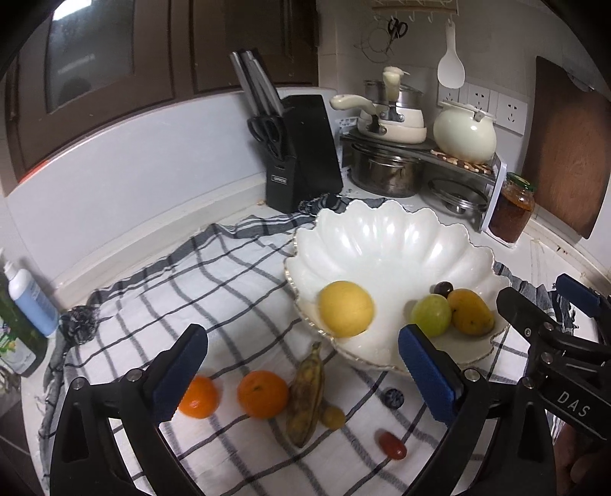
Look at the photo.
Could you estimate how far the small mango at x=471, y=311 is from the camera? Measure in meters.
Approximately 0.206 meters.
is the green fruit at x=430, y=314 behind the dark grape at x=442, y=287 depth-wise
no
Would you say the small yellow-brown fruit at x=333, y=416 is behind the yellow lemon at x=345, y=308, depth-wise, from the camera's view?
no
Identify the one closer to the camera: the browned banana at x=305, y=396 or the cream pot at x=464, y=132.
Pretty sure it's the browned banana.
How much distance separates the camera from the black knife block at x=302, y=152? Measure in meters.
About 0.392 meters.
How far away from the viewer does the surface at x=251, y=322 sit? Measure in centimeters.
Maybe 27.5 centimeters.
